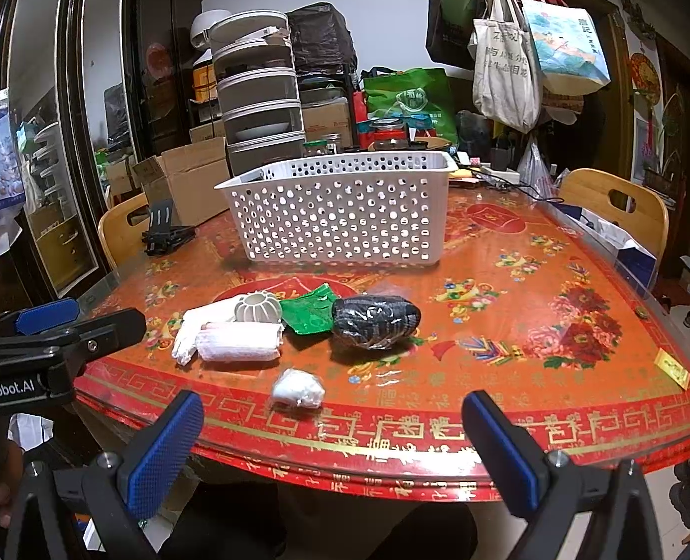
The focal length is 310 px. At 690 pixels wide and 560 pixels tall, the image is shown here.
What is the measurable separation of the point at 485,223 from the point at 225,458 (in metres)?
0.513

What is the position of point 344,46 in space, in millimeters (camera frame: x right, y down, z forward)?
(12, -1024, 1046)

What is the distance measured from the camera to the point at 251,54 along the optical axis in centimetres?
66.8

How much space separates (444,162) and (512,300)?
0.714 ft

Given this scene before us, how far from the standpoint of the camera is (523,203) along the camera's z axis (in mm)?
608

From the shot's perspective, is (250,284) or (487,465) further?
(250,284)

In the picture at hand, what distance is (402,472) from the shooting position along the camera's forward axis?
157mm

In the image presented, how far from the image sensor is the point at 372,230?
34.6 centimetres

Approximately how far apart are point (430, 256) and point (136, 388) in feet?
1.159

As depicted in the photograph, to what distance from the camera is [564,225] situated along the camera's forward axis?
1.581 ft

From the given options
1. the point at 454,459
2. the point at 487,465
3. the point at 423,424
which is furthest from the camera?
the point at 423,424

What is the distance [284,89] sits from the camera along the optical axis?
2.394ft

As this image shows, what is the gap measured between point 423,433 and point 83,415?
0.479 m

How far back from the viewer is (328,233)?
368 millimetres

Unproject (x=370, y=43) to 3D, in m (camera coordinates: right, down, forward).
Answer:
(0.143, -1.229, 1.227)

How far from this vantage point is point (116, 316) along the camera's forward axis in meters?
0.117

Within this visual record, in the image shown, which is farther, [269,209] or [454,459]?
[269,209]

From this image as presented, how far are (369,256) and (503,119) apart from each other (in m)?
0.850

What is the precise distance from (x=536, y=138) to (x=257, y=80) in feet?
3.007

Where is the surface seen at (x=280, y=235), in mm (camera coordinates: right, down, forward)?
(-81, -57, 379)

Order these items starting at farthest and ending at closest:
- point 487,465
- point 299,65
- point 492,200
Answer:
1. point 299,65
2. point 492,200
3. point 487,465

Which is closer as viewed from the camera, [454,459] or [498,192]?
[454,459]

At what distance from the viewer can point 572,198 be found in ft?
2.201
